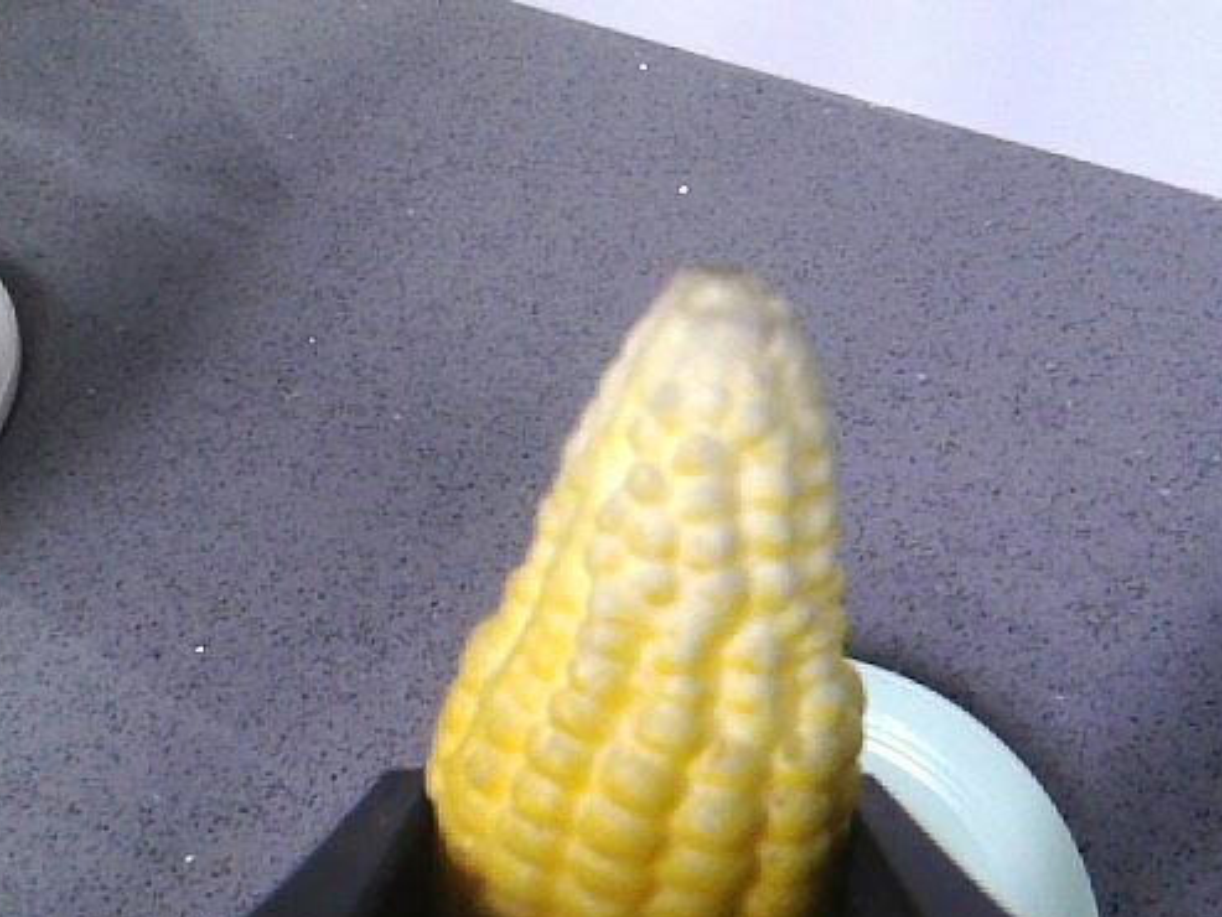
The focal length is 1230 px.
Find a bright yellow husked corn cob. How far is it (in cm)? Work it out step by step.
Location: (643, 774)
Edges: (438, 719), (856, 757)
Span in the image = sqrt((856 - 438)^2 + (757 - 719)^2) = 420 px
Real span: about 3.7 cm
Depth = focal length * real span / span in the image = 1230 * 3.7 / 420 = 10.8 cm
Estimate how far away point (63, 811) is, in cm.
48.3
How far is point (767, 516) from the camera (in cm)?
9.7
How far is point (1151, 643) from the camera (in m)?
0.449
